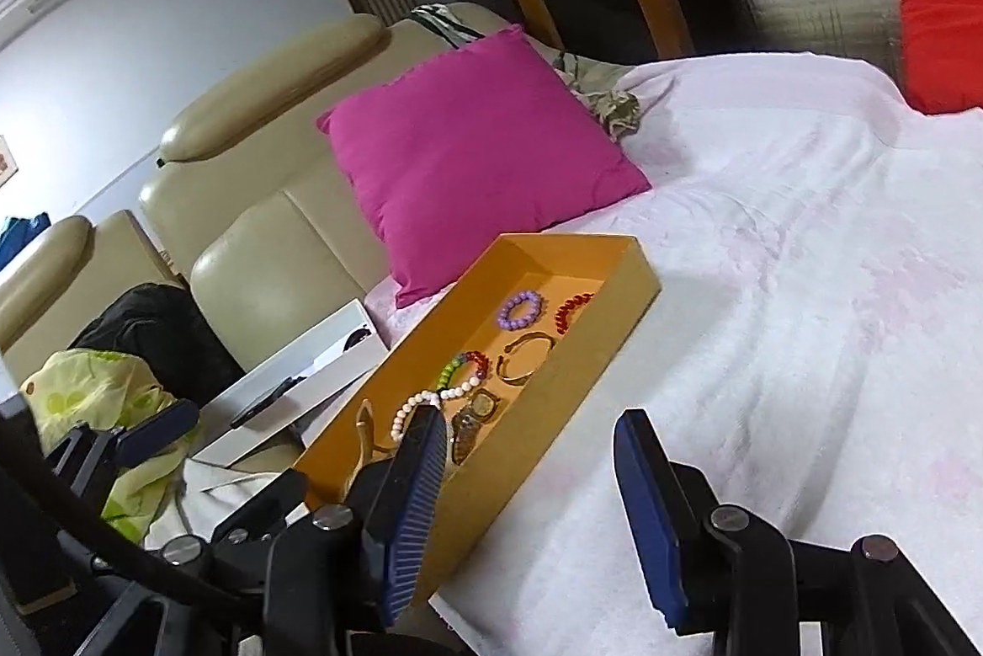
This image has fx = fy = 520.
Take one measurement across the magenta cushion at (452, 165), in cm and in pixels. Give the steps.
Real size ≈ 36.4 cm
Edges: (361, 210), (580, 103)
Apparent size = √((580 − 361)² + (210 − 103)²) = 244 px
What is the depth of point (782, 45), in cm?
99.1
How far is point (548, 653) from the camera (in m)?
0.273
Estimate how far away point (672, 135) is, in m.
0.758
